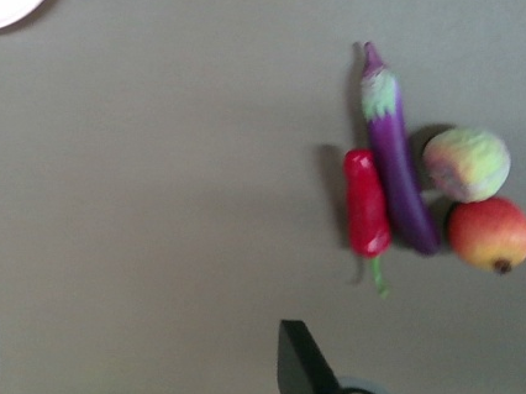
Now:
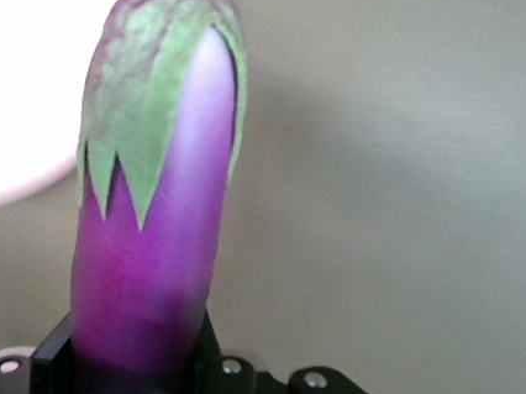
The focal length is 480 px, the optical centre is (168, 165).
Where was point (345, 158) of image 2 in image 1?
out of view
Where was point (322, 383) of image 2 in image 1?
on the gripper
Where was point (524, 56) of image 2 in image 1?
out of view
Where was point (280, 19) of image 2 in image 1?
out of view
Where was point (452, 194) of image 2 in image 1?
out of view
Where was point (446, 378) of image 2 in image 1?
[284, 75]
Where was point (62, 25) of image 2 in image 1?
out of view
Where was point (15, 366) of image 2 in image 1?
on the gripper
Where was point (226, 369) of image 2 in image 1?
on the gripper
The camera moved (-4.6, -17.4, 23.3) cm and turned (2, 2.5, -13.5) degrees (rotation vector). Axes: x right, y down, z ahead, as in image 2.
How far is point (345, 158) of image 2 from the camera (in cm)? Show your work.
In image 1: out of view, so can't triangulate
Estimated depth ≈ 24.9 cm
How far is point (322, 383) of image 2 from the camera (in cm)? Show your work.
In image 1: it moves with the camera, so can't triangulate
Estimated depth ≈ 10.8 cm
